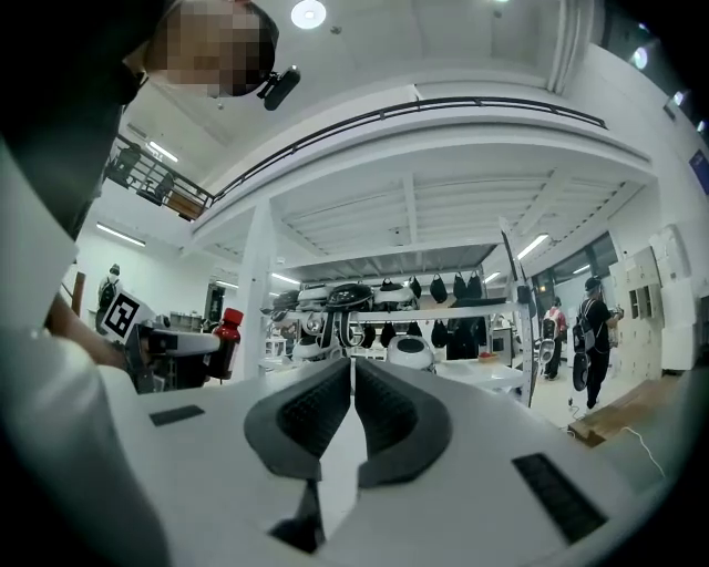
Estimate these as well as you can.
Along the viewing direction, how far away is the point at (439, 325) (m)?
=> about 1.36 metres
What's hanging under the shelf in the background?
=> black bags
Compute the depth of the point at (448, 222) in camera coordinates. Report lengths in m.
=> about 2.33 metres
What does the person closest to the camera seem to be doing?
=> operating a hand-held gripper
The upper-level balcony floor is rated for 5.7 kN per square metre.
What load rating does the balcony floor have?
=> 5.7 kN per square metre
between the point at (341, 269) and the held bottle at (225, 341) which is further from camera
=> the point at (341, 269)
Please tell me the depth of the point at (240, 144) as seen from the camera. Report lengths in m.
=> about 2.75 metres
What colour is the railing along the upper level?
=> The railing is black.
